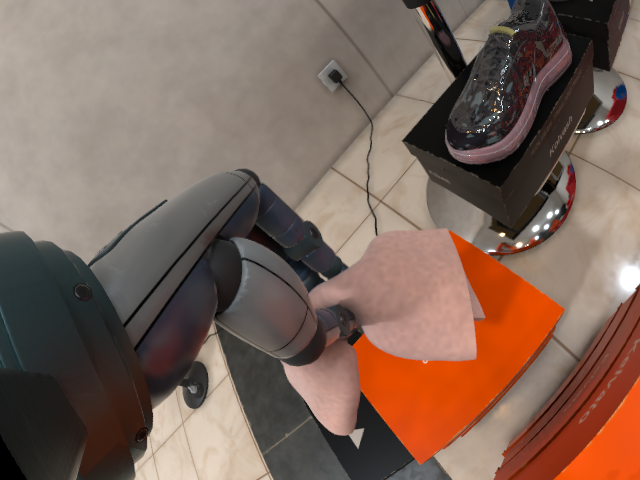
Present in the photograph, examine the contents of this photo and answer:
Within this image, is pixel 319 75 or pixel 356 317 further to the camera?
pixel 319 75

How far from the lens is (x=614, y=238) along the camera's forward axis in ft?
1.348

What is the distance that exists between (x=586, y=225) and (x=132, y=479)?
0.752 meters

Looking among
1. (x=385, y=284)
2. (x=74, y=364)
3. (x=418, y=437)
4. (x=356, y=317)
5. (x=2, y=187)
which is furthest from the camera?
(x=2, y=187)

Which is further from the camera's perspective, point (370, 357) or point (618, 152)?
point (618, 152)

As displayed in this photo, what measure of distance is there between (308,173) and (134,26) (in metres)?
0.778

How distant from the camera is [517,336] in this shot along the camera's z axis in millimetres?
258

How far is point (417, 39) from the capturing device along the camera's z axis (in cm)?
96.6

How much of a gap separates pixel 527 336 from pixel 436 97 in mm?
916

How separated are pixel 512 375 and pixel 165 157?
966 millimetres

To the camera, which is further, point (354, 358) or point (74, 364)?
point (354, 358)

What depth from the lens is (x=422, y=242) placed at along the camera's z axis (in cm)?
16.5

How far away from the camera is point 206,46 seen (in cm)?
69.5

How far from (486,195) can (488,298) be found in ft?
0.446

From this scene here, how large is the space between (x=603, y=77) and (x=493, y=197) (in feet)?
2.399

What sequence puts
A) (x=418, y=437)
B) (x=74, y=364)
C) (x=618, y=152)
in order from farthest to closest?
(x=618, y=152) → (x=418, y=437) → (x=74, y=364)

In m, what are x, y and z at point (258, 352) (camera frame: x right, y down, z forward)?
(-0.204, 0.374, 0.935)

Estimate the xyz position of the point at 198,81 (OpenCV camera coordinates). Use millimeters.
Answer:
(-355, -463, 742)

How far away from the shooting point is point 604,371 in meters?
0.172

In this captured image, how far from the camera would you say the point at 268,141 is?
3.112 ft

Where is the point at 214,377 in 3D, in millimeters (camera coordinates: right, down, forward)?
(-407, 531, 1025)

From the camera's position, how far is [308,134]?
1.000m

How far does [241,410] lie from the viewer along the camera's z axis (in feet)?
2.842
